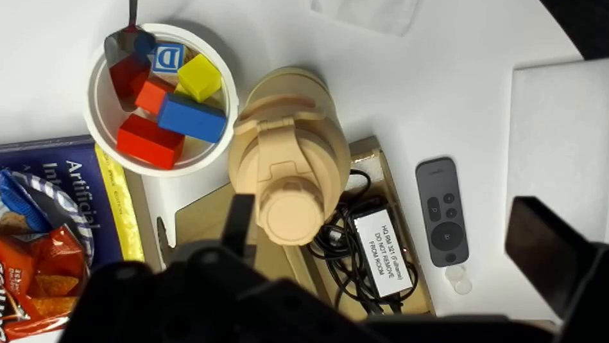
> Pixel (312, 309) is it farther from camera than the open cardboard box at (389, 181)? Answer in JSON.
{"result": false}
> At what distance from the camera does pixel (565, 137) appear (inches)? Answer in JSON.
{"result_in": 21.1}
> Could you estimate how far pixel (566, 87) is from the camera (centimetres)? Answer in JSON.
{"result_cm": 51.8}
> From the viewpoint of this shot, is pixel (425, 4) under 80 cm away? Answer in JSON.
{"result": true}
